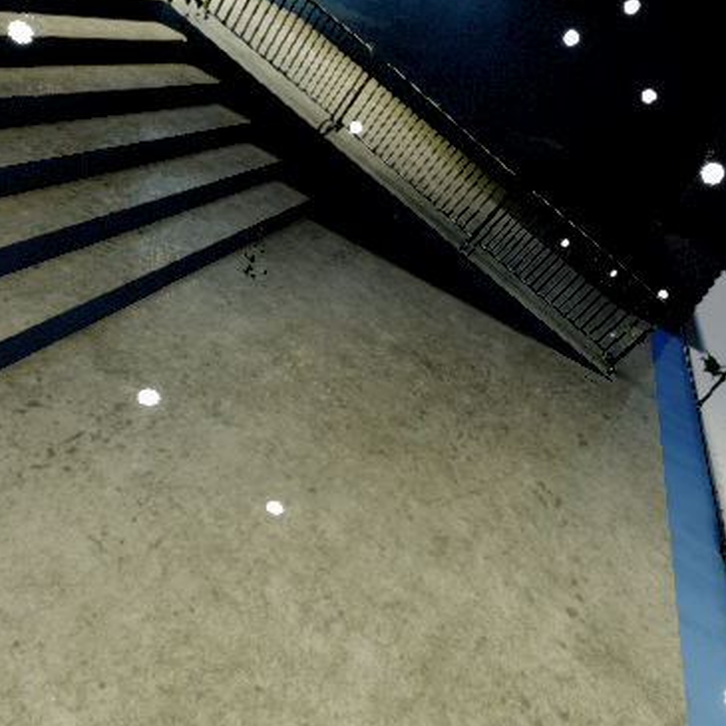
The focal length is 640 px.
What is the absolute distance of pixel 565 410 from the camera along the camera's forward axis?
6.14m

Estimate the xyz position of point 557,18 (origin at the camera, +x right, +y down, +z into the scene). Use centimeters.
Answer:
(276, -489, 869)

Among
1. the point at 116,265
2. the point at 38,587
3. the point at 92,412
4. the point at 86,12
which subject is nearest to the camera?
the point at 38,587

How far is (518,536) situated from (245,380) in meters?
2.21

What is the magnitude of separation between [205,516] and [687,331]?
832 centimetres

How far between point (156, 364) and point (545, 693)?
3.13 metres

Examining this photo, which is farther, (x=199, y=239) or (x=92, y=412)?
(x=199, y=239)

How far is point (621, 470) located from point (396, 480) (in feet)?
7.78

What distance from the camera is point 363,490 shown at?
4263 mm

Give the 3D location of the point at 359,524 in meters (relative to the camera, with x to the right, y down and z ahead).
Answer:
(-0.02, 0.98, 4.02)

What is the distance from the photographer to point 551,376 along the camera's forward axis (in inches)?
259

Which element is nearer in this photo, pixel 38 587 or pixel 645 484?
pixel 38 587

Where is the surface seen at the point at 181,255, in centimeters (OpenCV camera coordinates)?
(-151, -91, 525)

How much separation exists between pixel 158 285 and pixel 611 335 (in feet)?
18.6

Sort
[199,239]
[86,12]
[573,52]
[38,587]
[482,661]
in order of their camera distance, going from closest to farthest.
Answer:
[38,587] → [482,661] → [199,239] → [86,12] → [573,52]

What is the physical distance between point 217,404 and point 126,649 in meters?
1.75

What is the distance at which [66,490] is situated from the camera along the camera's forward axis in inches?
135

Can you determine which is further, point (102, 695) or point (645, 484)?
point (645, 484)

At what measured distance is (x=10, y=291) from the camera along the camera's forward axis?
13.5 ft

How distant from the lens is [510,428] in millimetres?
5522

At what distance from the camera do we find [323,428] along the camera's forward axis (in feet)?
15.1

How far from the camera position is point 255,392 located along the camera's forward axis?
462 cm

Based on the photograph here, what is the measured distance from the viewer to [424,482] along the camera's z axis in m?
4.56
